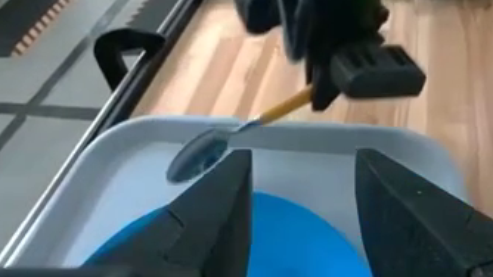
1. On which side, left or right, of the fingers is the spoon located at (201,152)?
Pretty sure it's left.
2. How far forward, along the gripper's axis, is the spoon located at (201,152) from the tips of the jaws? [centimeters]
32.4 centimeters or so.
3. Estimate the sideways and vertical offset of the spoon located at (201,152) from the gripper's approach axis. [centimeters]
It's 7.5 centimeters to the left and 16.3 centimeters down.
